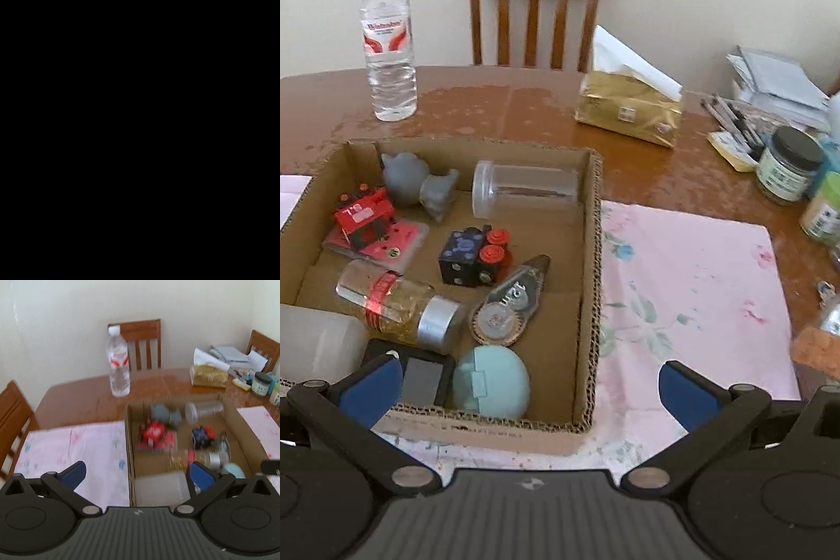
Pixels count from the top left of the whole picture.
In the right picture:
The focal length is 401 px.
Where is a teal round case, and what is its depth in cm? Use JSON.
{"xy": [491, 381], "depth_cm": 25.3}
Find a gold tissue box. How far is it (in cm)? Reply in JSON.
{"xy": [628, 106], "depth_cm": 45.1}
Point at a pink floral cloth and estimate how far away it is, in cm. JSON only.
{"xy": [696, 287], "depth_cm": 34.7}
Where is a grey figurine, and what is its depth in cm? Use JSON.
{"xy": [417, 183], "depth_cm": 34.3}
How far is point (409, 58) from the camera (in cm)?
43.9
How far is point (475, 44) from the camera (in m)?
1.068
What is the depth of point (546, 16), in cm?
101.5
